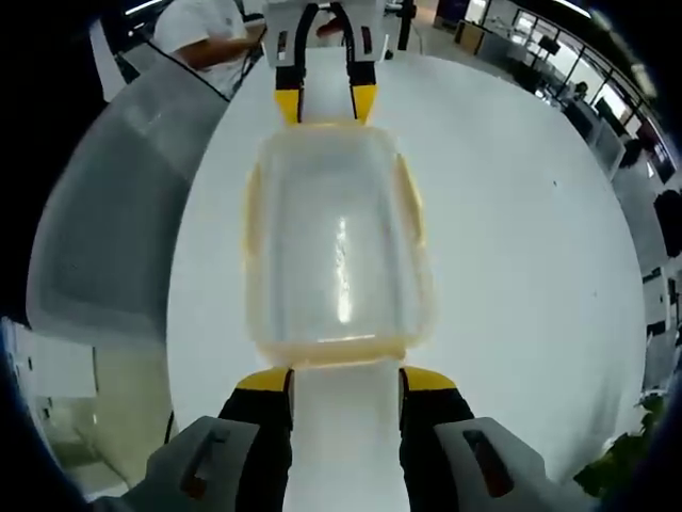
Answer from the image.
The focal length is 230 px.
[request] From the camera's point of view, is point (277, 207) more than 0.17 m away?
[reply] Yep.
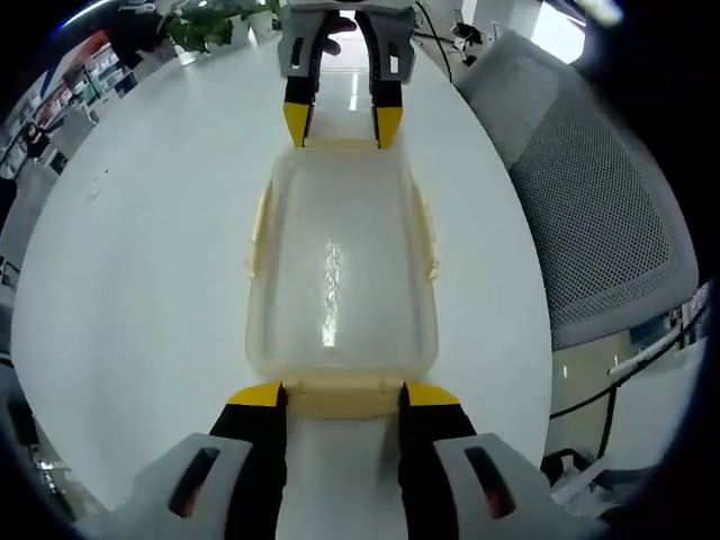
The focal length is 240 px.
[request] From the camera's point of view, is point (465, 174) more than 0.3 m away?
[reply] Nope.
